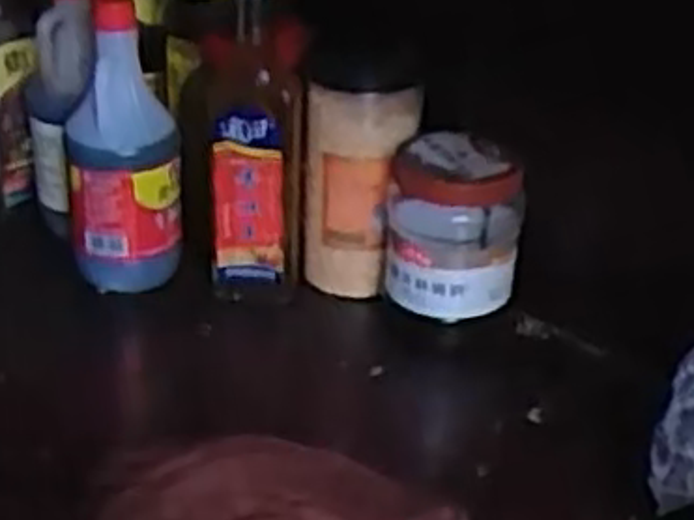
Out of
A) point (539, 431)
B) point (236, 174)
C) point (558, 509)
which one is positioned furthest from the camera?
point (236, 174)

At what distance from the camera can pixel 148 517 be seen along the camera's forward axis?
642mm

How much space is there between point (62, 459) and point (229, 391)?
0.497 ft

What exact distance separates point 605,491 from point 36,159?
1.822 feet

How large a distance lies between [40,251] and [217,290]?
7.49 inches

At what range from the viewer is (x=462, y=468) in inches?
31.01

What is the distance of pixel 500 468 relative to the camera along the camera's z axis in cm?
78.6

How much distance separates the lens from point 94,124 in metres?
0.91

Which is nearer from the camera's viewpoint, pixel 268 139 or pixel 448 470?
pixel 448 470

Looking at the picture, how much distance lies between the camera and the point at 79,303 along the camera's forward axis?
98.8 cm

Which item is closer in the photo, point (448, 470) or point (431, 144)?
point (448, 470)

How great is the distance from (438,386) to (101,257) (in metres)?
0.29

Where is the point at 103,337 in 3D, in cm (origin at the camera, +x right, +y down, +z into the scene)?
(-19.3, 6.1, 93.8)

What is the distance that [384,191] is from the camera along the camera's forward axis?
0.92 meters

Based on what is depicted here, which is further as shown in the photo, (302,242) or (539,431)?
(302,242)

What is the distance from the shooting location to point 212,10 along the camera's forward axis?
3.331 ft

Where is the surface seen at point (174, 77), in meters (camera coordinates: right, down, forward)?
(-0.154, -0.162, 1.081)

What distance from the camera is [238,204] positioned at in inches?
36.47

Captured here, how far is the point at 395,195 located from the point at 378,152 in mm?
34

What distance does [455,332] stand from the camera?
90.3cm

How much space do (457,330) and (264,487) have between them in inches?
10.79

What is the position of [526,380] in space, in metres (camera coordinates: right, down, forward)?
(0.127, 0.087, 0.874)

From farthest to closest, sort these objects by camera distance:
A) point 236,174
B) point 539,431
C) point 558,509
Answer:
1. point 236,174
2. point 539,431
3. point 558,509
